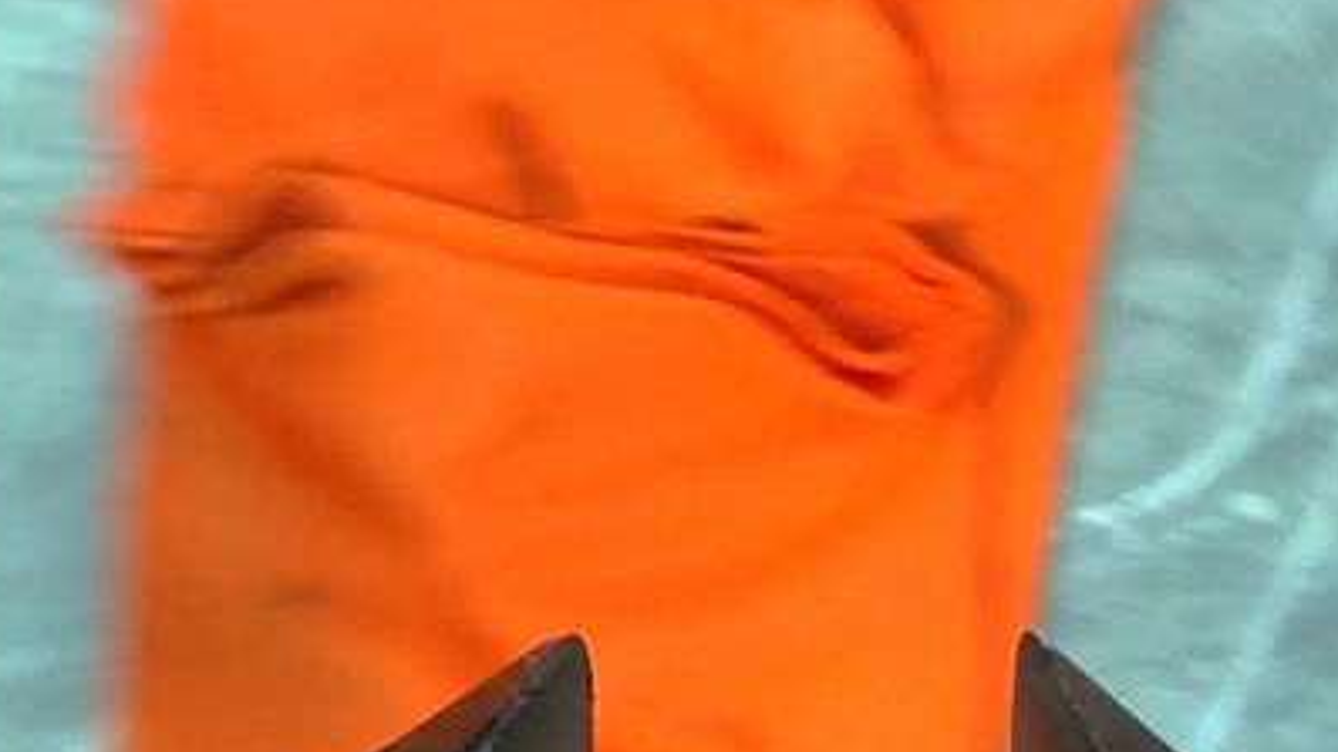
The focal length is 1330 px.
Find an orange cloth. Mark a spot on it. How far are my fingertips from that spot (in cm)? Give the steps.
Where the fingertips would meet: at (794, 673), depth ≈ 14.9 cm
Orange cloth: at (601, 214), depth ≈ 24.2 cm
Forward = object depth - fingertip depth = 24.2 - 14.9 = 9.3 cm
Right of the fingertips ≈ -3.9 cm
Down from the fingertips ≈ -7.2 cm
Straight-line distance = √(forward² + right² + down²) = √(9.3² + (-3.9)² + (-7.2)²) = 12.4 cm
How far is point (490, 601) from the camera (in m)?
0.265
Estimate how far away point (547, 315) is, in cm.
24.2
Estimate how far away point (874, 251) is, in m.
0.241
